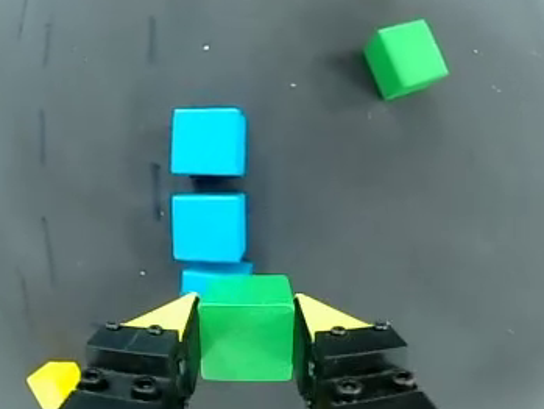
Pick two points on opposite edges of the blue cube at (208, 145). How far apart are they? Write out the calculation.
Physical size ≈ 3.0 cm
Opposite edges: (208, 108), (208, 175)
Apparent size = 175 − 108 = 67 px
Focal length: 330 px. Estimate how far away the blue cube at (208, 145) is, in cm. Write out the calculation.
Depth = focal length × physical size / apparent size = 330 × 3.0 / 67 = 14.8 cm
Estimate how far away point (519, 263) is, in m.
0.152
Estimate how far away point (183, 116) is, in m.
0.146
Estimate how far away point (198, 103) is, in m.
0.175
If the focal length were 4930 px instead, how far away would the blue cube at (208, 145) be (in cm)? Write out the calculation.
Depth = focal length × physical size / apparent size = 4930 × 3.0 / 67 = 220.7 cm
